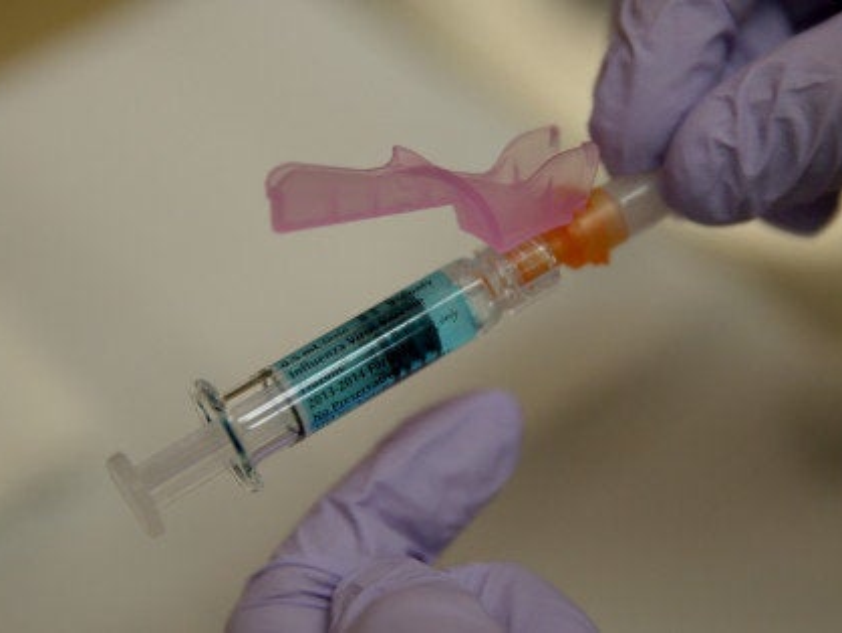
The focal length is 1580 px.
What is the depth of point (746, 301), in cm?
32.3
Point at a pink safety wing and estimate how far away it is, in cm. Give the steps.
Position in the image: (419, 184)
Endpoints: (270, 200), (593, 184)
Apparent span = √((593 − 270)² + (200 − 184)²) = 323 px
Actual span ≈ 4.9 cm
Distance = focal length × actual span ÷ apparent span = 1580 × 4.9 ÷ 323 = 24.0 cm
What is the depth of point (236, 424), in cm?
24.8
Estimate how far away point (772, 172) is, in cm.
24.9
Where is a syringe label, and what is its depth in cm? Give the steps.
Position in the image: (377, 349)
Endpoints: (297, 396), (466, 297)
Apparent span = √((466 − 297)² + (396 − 297)²) = 196 px
Actual span ≈ 3.1 cm
Distance = focal length × actual span ÷ apparent span = 1580 × 3.1 ÷ 196 = 25.0 cm
